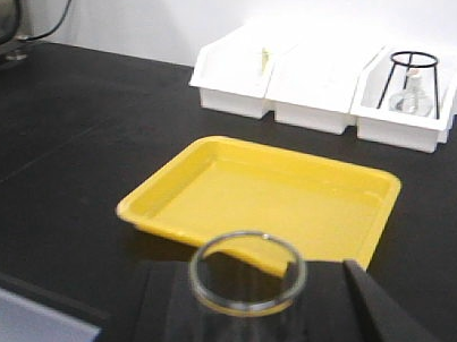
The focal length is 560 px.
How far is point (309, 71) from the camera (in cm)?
113.7
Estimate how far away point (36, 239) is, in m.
0.727
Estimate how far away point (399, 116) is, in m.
0.919
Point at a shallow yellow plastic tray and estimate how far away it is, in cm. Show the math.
Location: (225, 185)
Edge pixels: (148, 178), (384, 227)
Size in the image = sqrt((384 - 148)^2 + (227 - 178)^2) = 241 px
True size: about 33.0 cm
Depth = focal length * true size / size in the image = 560 * 33.0 / 241 = 76.7 cm
